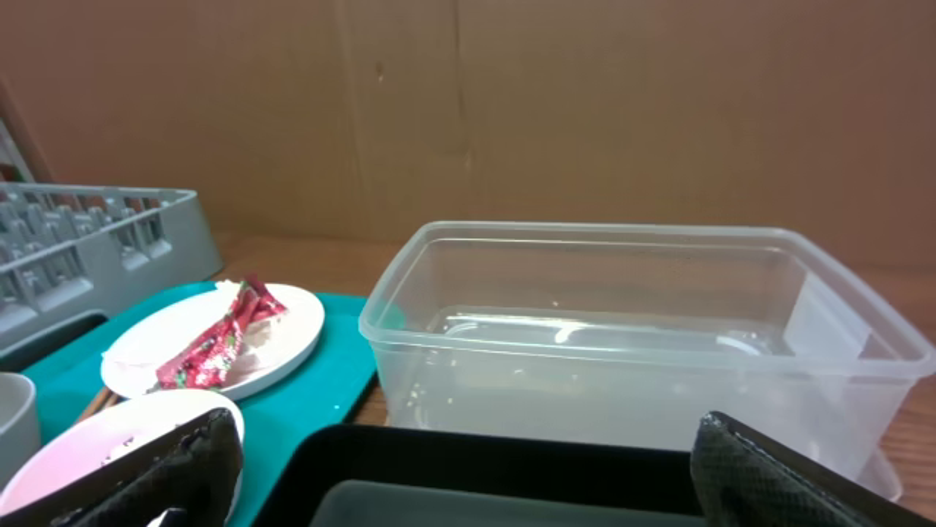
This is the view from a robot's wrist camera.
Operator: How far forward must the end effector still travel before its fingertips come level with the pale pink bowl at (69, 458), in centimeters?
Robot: About 13.5 centimeters.
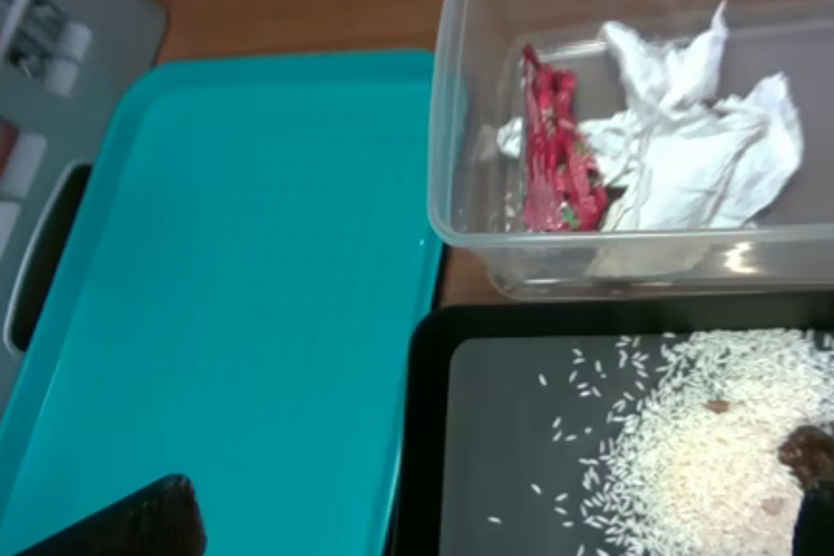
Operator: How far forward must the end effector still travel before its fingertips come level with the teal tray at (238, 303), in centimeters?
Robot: About 31.1 centimeters.
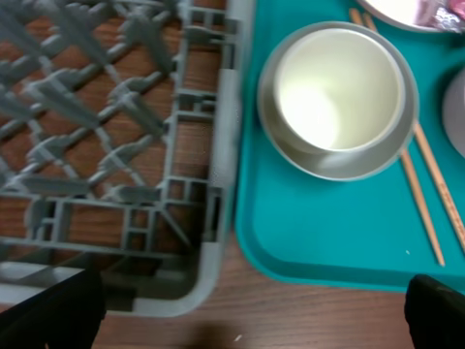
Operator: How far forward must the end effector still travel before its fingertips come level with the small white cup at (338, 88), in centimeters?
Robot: About 12.6 centimeters.
